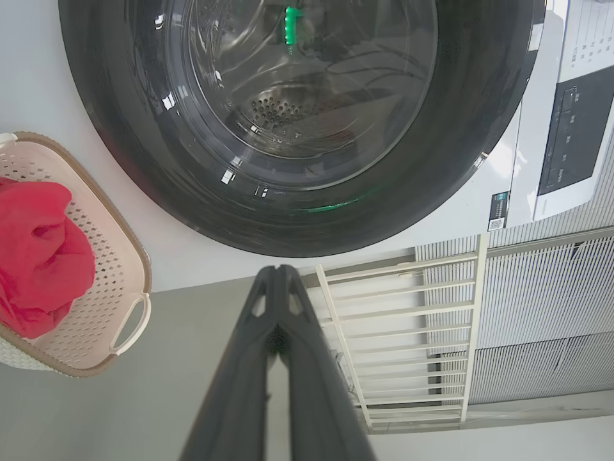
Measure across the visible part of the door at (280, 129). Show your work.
Physical span ≈ 47.2 cm
Edge pixels: (96, 129), (505, 129)
Span in the image = 505 - 96 = 409 px
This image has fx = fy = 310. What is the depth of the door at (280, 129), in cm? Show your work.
Distance from the camera = focal length · physical span / span in the image = 310 · 47.2 / 409 = 35.8 cm
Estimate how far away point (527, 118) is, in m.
0.358
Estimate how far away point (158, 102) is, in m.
0.380
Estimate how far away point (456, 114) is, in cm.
35.3
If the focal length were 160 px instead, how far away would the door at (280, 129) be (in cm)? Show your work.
Distance from the camera = focal length · physical span / span in the image = 160 · 47.2 / 409 = 18.5 cm
